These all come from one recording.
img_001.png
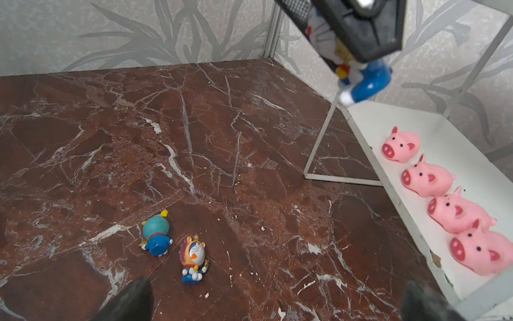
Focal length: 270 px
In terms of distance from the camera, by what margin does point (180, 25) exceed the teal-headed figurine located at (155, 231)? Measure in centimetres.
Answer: About 36.8 centimeters.
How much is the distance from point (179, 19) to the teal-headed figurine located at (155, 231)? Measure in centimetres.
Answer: About 56.1 centimeters.
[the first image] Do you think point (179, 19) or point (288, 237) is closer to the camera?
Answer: Point (288, 237).
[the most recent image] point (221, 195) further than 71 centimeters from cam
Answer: No.
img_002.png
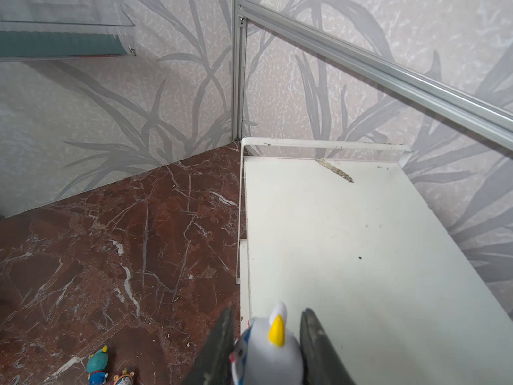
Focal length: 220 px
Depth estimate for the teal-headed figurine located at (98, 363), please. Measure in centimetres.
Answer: About 36.7 centimeters.
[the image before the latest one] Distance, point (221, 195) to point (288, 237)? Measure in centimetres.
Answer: About 11.9 centimeters.
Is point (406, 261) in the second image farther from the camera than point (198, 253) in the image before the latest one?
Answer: No.
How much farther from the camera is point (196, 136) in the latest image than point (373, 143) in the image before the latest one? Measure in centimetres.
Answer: 48.2 centimeters.
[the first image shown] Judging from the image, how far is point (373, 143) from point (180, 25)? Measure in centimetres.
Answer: About 60.9 centimeters.
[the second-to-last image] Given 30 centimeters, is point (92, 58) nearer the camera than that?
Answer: No.
